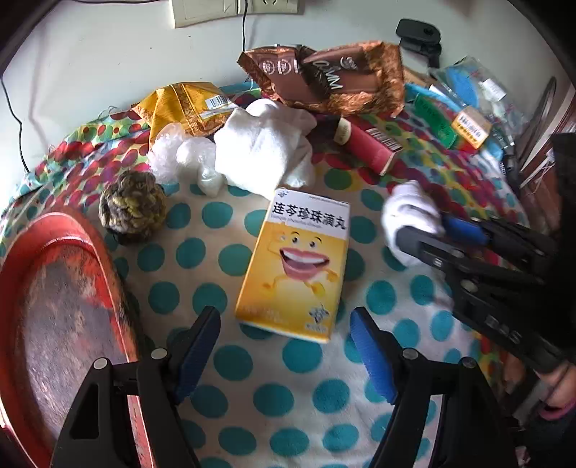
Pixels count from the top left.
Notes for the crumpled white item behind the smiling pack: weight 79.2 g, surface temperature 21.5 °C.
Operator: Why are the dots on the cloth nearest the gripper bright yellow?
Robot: They aren't yellow; they're teal.
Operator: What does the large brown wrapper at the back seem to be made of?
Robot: It looks like shiny, crinkly plastic or foil film.
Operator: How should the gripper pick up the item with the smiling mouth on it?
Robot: Close the jaws gently on its two long sides so it isn't crushed or dented.
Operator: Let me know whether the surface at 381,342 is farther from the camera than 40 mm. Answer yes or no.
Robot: Yes.
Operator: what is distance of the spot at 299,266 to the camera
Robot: 119 mm.
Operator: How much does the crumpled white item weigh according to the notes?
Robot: 79.2 g
